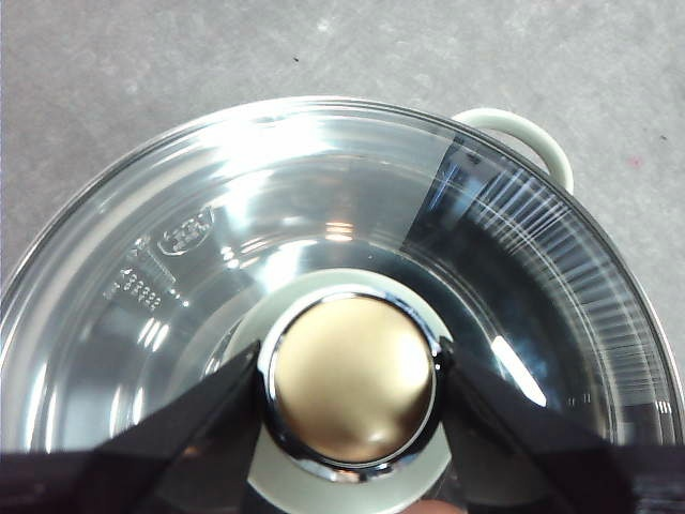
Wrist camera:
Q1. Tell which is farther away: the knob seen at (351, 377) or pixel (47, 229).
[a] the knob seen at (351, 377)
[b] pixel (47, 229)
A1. b

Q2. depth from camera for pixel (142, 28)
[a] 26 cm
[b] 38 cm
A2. b

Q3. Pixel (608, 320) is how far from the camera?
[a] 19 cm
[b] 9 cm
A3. a

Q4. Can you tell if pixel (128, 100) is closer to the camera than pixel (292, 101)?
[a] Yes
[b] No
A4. b

